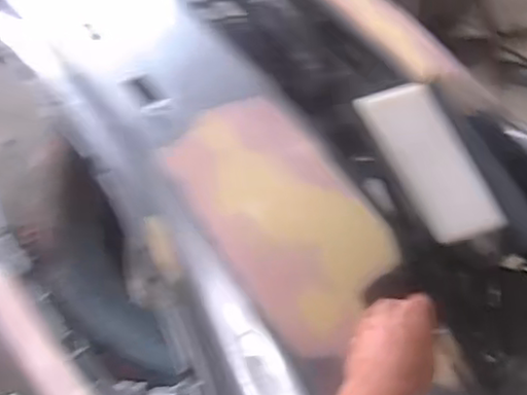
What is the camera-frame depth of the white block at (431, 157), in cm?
75.7
